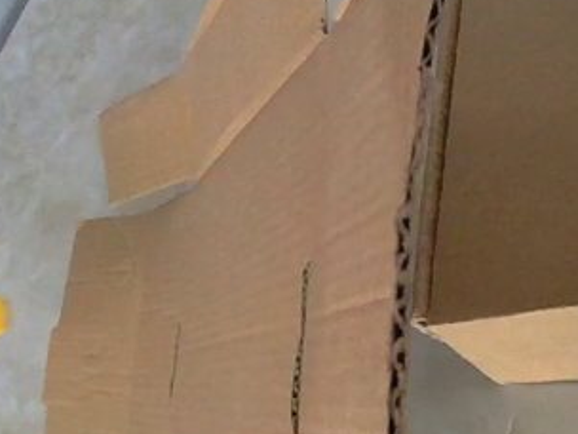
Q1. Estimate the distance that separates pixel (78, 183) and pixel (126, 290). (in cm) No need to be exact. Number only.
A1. 15

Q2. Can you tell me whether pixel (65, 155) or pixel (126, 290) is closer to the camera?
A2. pixel (126, 290)

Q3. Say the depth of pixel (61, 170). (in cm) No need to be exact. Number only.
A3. 52

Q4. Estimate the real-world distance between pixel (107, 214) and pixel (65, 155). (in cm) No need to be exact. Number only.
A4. 9

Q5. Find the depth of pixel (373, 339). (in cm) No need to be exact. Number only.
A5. 12

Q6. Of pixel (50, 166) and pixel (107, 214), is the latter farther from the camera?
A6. No.

